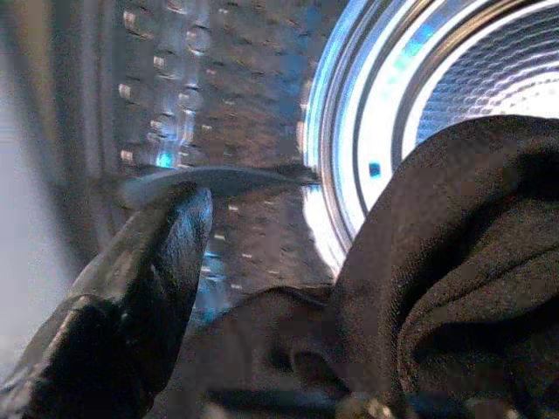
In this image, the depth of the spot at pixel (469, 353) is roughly 7 cm.
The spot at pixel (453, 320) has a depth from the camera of 7 cm.
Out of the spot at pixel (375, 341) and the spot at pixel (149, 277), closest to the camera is the spot at pixel (149, 277).
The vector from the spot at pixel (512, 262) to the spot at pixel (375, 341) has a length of 4 cm.
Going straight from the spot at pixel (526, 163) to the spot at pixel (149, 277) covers 8 cm.
